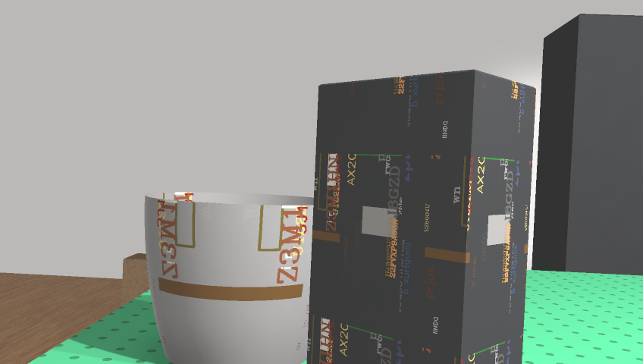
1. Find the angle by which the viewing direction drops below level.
1 deg
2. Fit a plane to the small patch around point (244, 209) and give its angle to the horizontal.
89 deg
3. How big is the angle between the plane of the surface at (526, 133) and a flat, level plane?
90 deg
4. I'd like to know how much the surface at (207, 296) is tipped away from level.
81 deg
